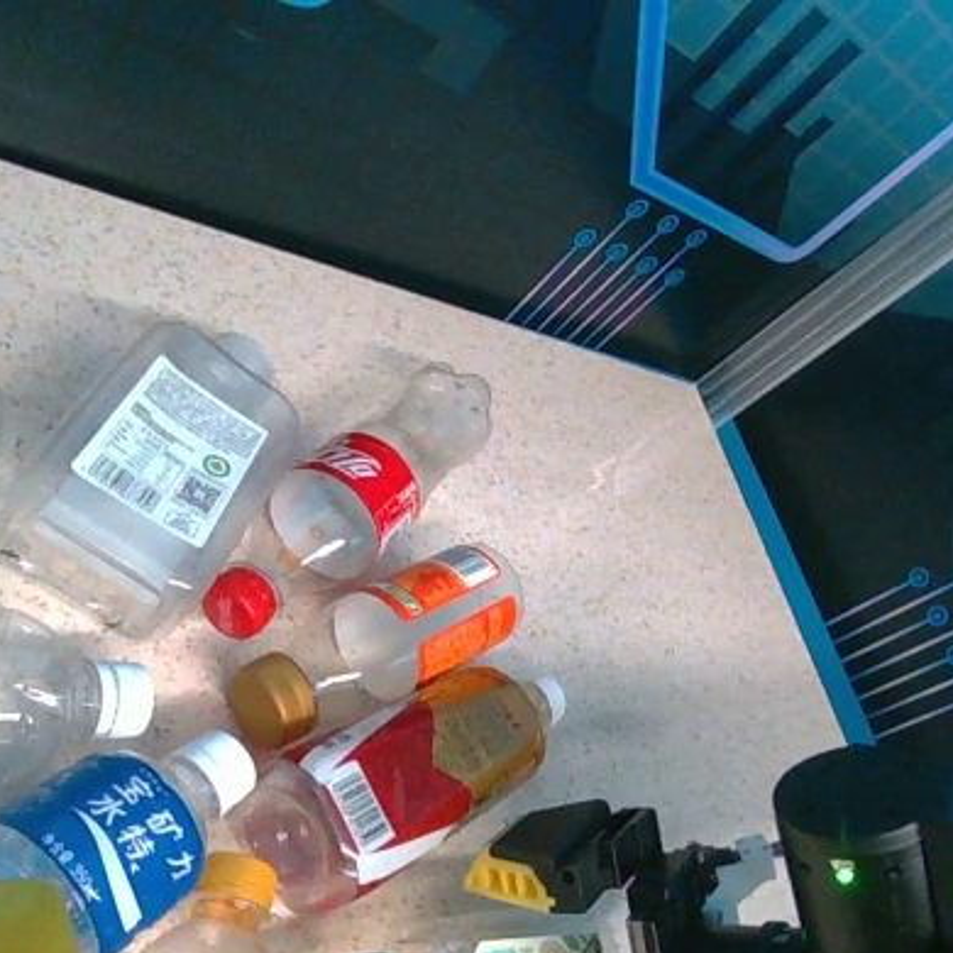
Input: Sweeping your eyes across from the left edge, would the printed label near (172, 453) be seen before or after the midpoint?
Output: before
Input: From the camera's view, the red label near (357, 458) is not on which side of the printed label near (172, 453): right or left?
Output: left
